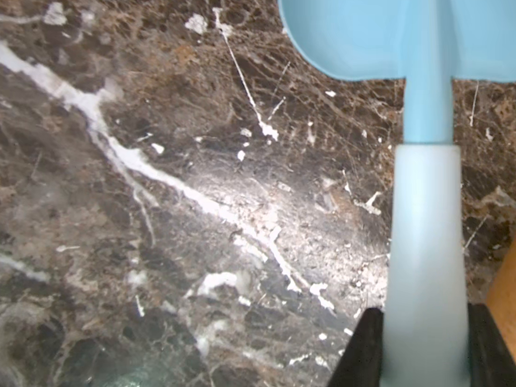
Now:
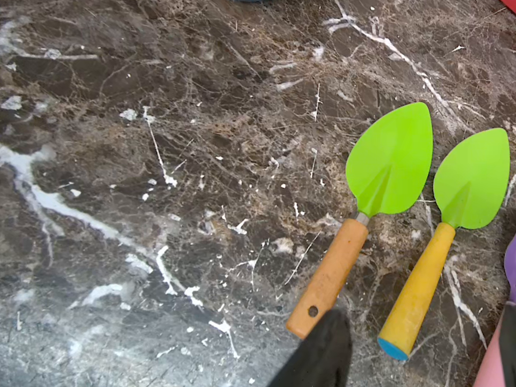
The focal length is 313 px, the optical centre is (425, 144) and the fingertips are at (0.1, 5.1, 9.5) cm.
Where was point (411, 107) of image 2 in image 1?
out of view
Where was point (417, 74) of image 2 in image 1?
out of view
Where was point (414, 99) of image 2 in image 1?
out of view
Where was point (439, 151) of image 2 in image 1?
out of view
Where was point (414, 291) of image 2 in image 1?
out of view
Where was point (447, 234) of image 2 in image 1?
out of view
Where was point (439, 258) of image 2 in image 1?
out of view
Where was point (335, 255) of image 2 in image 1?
out of view
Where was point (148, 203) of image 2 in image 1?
[247, 165]
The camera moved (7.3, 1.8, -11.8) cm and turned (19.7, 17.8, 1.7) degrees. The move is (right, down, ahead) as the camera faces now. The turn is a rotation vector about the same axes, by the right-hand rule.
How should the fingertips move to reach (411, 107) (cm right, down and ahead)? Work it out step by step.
Same point in image 1: out of view, so can't triangulate
Depth ≈ 30.1 cm
Right of the camera ≈ -1.4 cm
Down from the camera ≈ -3.4 cm
Offset = (right, down, depth) − fingertips = (-1.4, -3.4, 30.1) − (0.1, 5.1, 9.5) = (-1.5, -8.5, 20.6) cm
Between the fingers? no
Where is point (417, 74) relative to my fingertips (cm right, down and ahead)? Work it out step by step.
Same point in image 1: out of view, so can't triangulate
Depth ≈ 33.1 cm
Right of the camera ≈ -0.9 cm
Down from the camera ≈ -6.9 cm
Offset = (right, down, depth) − fingertips = (-0.9, -6.9, 33.1) − (0.1, 5.1, 9.5) = (-1.0, -12.0, 23.6) cm
Between the fingers? no
